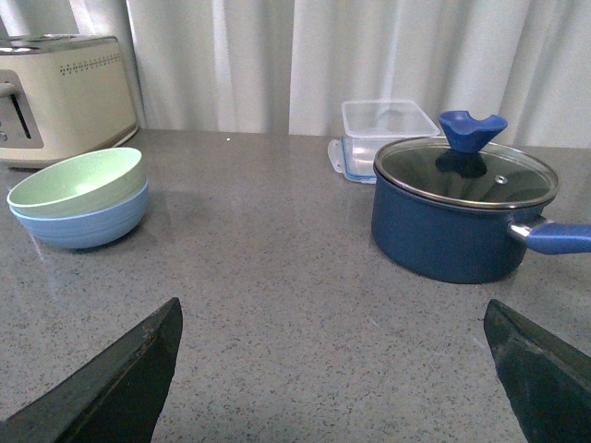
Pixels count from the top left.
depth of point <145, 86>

71.7 cm

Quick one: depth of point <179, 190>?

51.3 cm

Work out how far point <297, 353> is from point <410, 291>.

12.2 cm

